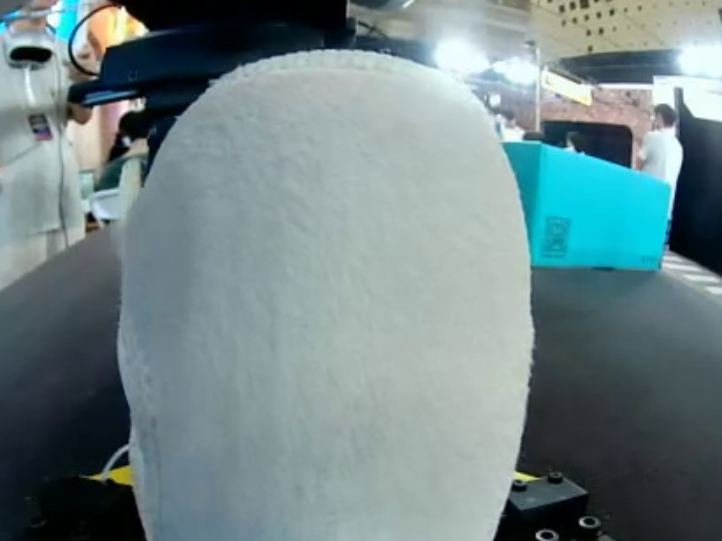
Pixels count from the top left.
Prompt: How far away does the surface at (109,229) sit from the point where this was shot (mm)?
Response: 598 mm

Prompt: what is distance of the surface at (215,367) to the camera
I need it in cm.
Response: 4.5 cm

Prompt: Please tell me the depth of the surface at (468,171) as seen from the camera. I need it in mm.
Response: 54 mm

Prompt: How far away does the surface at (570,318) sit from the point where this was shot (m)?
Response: 0.270 m

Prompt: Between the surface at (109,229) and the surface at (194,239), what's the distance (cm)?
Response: 72.2 cm

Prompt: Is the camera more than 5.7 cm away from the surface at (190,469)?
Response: no

